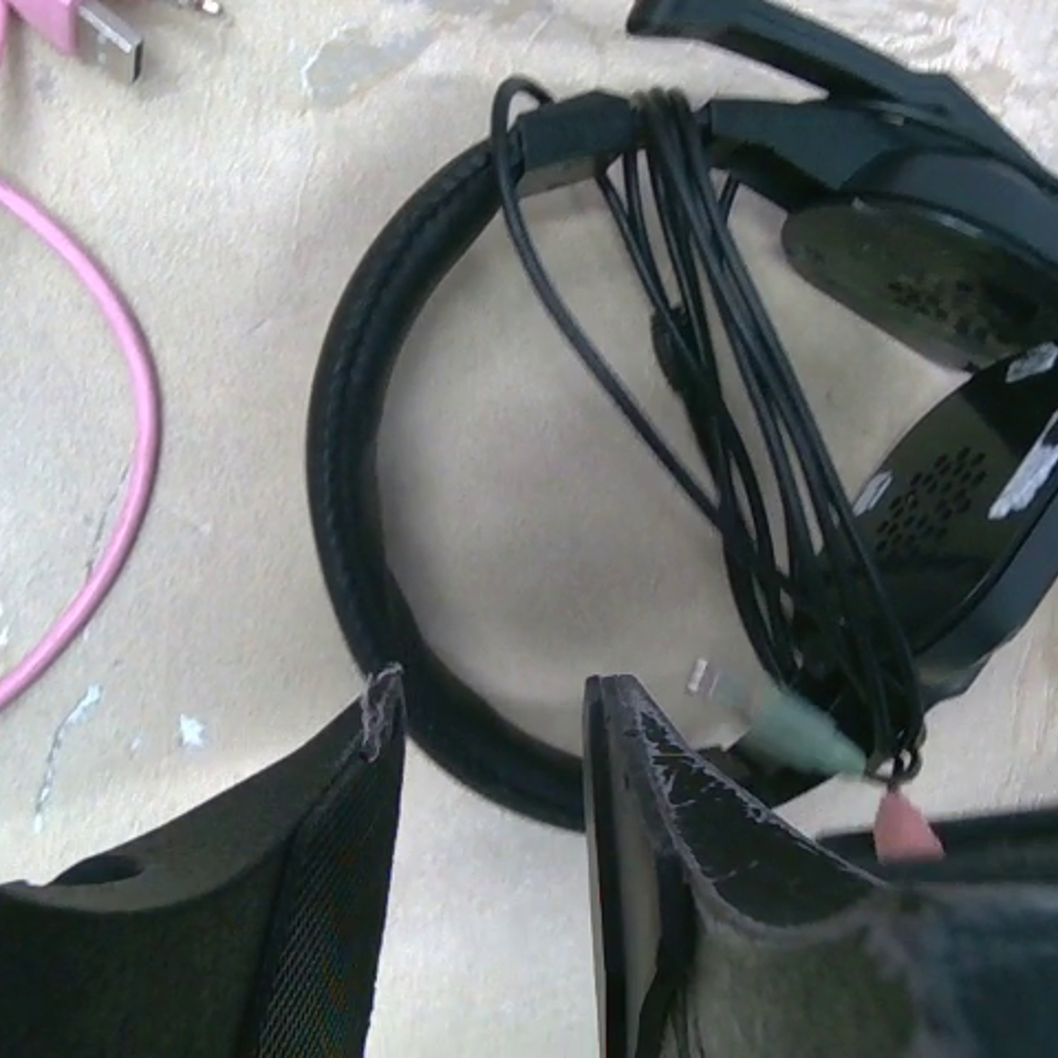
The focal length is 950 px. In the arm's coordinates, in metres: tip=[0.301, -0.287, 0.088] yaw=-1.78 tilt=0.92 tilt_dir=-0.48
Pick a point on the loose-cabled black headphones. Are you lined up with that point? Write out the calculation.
Loose-cabled black headphones: at (944, 236)
Going straight down, the gripper lands at: (444, 668)
Error right in the image ≈ 0.080 m
Error up in the image ≈ 0.082 m
Image right, in the arm's axes = (cos(yaw), sin(yaw)) = (cos(-1.78), sin(-1.78)) = (-0.208, -0.978)
Image up, in the arm's axes = (-sin(yaw), cos(yaw)) = (0.978, -0.208)
Move = error right * image right + error up * image up = 0.080 * (-0.208, -0.978) + 0.082 * (0.978, -0.208) = (0.064, -0.095) m
Target = tip + move = (0.301, -0.287) + (0.064, -0.095) = (0.365, -0.382) m
Distance to move = sqrt(0.064^2 + (-0.095)^2) = 0.115 m
Lined up (within 0.02 m)? 0.115 >= 0.02, so no
